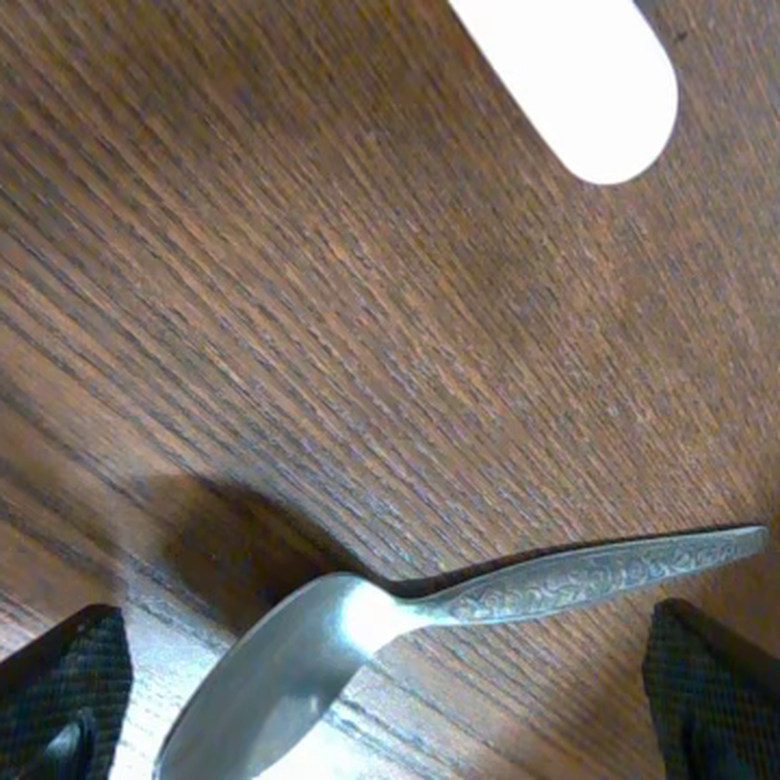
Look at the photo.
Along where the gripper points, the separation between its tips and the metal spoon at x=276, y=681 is 0.9 centimeters.
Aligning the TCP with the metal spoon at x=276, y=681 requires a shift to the left.
